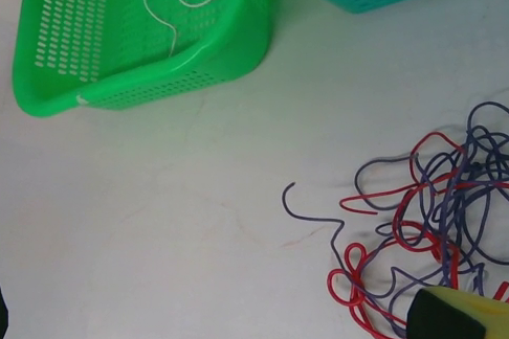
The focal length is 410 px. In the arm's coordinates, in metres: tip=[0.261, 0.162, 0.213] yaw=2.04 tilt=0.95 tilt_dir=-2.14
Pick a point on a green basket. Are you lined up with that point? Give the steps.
Green basket: pixel (91, 47)
Where the gripper would land if lowered vertically: (393, 295)
Gap right in the image ≈ -0.269 m
Gap up in the image ≈ 0.254 m
Image right, in the arm's axes = (cos(yaw), sin(yaw)) = (cos(2.04), sin(2.04)) = (-0.452, 0.892)
Image up, in the arm's axes = (-sin(yaw), cos(yaw)) = (-0.892, -0.452)
Move = gap right × image right + gap up × image up = -0.269 × (-0.452, 0.892) + 0.254 × (-0.892, -0.452) = (-0.105, -0.355) m
Goal = tip + move = (0.261, 0.162) + (-0.105, -0.355) = (0.156, -0.193) m
Distance to move = √((-0.105)² + (-0.355)²) = 0.370 m
Lined up (within 0.02 m)? 0.370 ≥ 0.02, so no
